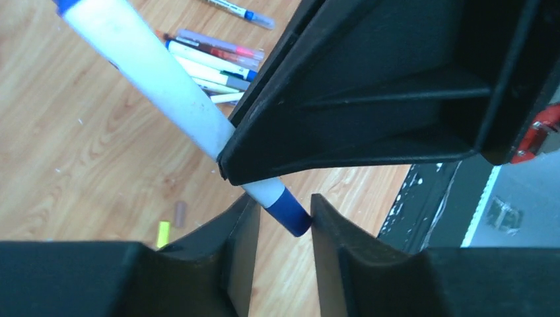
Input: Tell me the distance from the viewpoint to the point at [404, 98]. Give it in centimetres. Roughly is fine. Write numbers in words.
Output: Eight centimetres.
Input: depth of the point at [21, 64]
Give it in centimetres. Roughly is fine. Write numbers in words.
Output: Thirty-five centimetres.
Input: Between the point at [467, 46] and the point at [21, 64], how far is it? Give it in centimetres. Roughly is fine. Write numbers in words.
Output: Forty-seven centimetres.
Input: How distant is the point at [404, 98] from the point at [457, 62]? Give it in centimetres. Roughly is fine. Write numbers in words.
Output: Two centimetres.
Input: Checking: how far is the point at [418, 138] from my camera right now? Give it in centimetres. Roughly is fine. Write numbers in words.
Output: Nine centimetres.
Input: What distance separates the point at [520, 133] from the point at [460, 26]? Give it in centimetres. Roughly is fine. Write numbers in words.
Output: Three centimetres.
